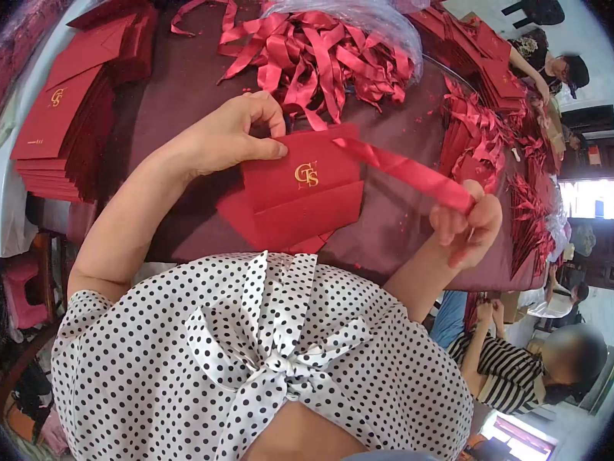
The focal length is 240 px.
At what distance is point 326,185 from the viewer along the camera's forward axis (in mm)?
273

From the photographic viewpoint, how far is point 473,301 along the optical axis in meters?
0.754

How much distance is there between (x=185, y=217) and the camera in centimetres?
26.8

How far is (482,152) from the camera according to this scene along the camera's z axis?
1.112ft

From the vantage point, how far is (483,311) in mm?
667

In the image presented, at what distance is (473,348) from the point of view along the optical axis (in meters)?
0.583

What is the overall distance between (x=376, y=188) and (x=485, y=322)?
0.729 meters

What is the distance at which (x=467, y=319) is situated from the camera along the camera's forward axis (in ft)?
2.475

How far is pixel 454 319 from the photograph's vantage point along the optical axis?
770mm

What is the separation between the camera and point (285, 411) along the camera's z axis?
123 mm

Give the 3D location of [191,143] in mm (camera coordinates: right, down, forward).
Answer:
(-94, -71, 166)

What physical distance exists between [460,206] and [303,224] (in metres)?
0.185

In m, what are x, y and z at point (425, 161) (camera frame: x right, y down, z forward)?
(0.209, -0.121, 0.365)

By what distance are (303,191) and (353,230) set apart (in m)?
0.107

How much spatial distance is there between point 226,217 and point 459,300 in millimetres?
929

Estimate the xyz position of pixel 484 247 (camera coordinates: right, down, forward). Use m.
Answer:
(0.172, 0.016, 0.179)

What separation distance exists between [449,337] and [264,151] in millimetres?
976
